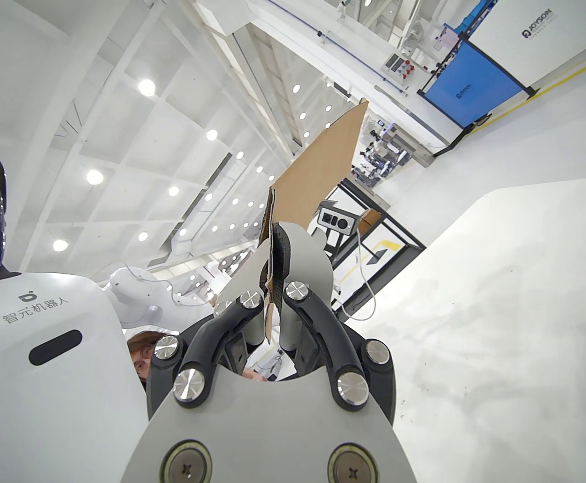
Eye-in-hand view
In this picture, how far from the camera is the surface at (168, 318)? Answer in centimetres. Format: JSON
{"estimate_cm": 51.1}
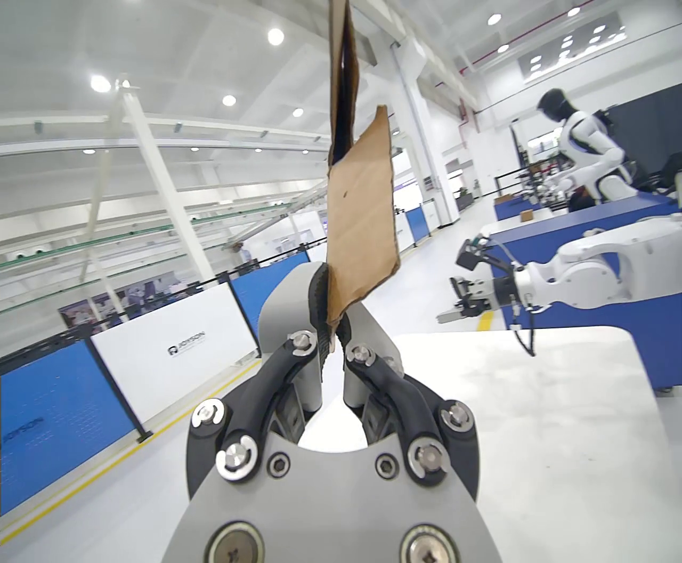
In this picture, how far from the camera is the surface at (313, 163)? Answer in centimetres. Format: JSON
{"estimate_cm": 640.4}
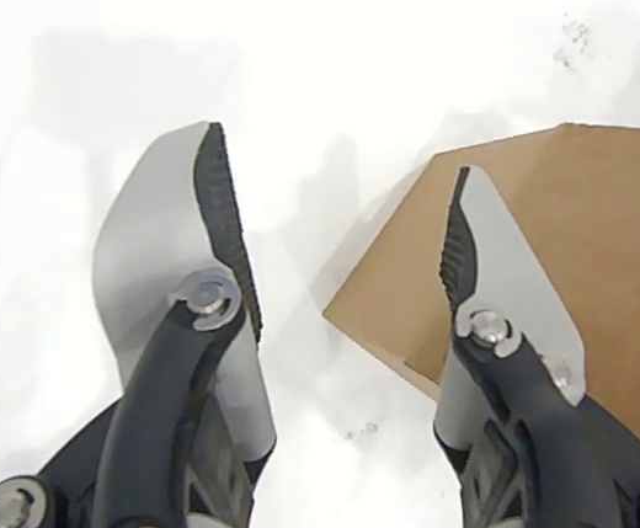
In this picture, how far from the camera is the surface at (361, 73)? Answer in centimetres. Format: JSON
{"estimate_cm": 22.2}
